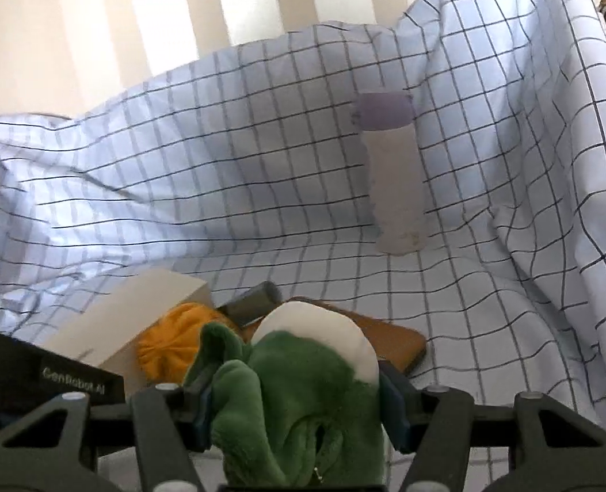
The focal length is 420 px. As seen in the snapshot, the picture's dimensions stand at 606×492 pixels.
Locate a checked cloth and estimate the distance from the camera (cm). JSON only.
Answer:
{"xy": [236, 185], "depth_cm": 56.0}

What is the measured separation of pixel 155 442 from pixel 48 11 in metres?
0.720

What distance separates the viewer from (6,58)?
552 millimetres

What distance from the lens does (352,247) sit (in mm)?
515

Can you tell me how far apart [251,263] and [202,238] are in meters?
0.096

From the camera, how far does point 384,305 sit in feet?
1.295

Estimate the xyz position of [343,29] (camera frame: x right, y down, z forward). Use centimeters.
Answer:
(5.1, -27.6, 49.9)

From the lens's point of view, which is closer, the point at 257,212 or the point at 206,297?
the point at 206,297

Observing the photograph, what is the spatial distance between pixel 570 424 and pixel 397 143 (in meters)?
0.390

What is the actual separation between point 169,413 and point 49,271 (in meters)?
0.588

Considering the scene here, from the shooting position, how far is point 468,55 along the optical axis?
44.5 centimetres

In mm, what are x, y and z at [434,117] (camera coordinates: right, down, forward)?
(153, -151, 473)

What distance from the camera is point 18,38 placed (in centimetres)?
53.9

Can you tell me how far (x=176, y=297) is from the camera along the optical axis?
0.388m

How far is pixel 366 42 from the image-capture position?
0.482 m

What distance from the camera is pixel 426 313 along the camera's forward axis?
0.372 metres

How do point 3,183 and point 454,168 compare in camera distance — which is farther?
point 3,183

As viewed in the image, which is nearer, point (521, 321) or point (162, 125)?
point (521, 321)
